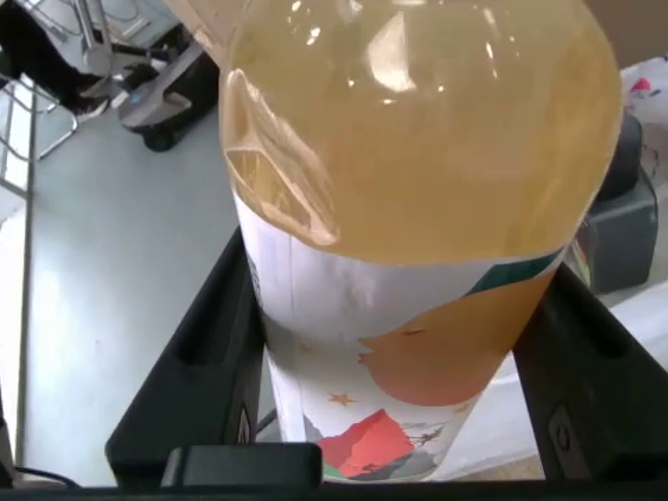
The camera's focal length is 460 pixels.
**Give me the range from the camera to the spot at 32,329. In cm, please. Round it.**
It's 174 centimeters away.

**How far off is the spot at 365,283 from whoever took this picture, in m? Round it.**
About 0.07 meters from the camera.

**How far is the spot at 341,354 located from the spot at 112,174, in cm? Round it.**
~224 centimeters

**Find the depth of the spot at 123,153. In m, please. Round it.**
2.11 meters.

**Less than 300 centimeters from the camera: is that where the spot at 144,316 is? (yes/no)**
yes

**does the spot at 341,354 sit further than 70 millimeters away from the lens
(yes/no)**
yes

